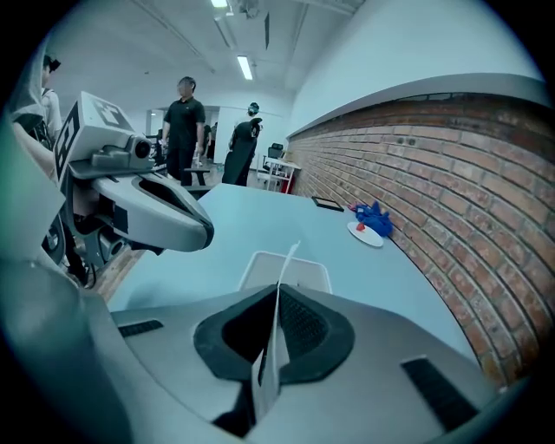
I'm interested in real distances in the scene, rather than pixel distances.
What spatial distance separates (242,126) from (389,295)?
1.201m

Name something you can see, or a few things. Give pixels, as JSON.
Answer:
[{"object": "tissue", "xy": [277, 342]}]

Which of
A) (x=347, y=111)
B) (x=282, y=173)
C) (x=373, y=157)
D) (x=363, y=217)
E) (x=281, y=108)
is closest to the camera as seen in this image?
(x=363, y=217)

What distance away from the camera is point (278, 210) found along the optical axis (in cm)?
47.8

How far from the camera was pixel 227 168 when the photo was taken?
1045 millimetres

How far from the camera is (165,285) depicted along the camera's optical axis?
0.518 ft

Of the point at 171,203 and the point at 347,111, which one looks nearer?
the point at 171,203

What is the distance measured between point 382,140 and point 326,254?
0.741m

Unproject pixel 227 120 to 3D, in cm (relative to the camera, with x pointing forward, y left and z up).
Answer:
(353.3, 169.8, 328.1)

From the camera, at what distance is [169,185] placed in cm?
11.3

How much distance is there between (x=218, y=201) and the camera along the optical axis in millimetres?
440

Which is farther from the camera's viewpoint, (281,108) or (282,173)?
(281,108)

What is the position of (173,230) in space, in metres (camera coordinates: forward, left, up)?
(0.076, 0.073, -0.007)

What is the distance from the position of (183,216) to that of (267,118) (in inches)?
186.79

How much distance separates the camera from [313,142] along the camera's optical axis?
5.559 ft

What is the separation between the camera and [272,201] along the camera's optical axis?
0.541 meters

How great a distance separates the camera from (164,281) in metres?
0.163

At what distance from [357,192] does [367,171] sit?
14.3 centimetres
